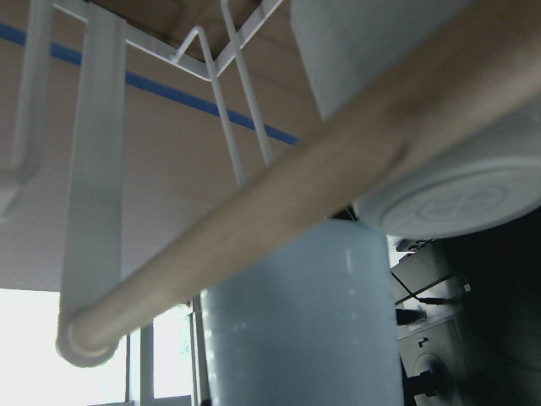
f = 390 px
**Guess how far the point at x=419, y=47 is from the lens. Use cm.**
5.3 cm

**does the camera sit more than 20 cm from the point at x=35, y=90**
no

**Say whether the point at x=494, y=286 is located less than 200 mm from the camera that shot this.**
no

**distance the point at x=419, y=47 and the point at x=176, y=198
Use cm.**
34.1 cm

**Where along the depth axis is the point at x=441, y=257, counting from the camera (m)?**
0.487 m

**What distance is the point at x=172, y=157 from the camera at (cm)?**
32.1 cm

